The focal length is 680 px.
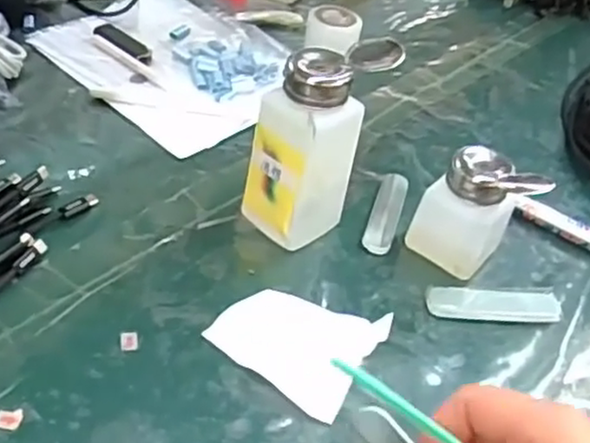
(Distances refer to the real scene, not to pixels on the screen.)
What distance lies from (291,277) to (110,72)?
0.269m

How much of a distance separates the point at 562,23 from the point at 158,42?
0.489 metres

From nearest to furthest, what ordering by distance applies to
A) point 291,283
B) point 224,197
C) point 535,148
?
1. point 291,283
2. point 224,197
3. point 535,148

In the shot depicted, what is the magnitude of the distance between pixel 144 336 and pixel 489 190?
0.231 metres

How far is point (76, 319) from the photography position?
0.397 m

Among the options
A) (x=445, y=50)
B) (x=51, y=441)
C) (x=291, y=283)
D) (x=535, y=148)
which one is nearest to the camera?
(x=51, y=441)

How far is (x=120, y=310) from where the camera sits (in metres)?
0.405

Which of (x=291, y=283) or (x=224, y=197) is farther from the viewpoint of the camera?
(x=224, y=197)

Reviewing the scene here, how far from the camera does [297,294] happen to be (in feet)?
1.434

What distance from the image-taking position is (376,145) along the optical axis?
57.4 centimetres

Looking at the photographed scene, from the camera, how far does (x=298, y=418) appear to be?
0.365 m

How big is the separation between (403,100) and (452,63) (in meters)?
0.105

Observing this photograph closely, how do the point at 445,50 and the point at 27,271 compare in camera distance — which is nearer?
the point at 27,271

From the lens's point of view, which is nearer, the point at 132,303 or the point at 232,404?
the point at 232,404

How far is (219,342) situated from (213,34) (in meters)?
0.353

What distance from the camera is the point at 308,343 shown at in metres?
0.403

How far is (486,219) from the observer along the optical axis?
17.56 inches

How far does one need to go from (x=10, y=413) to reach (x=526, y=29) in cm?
68.1

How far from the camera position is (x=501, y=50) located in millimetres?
737

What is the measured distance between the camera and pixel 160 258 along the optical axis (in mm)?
439

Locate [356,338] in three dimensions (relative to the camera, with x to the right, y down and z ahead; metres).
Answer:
(0.036, 0.069, 0.408)

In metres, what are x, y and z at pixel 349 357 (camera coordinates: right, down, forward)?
(0.032, 0.079, 0.399)

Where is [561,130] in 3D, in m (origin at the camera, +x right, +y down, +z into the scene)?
(0.244, -0.083, 0.632)
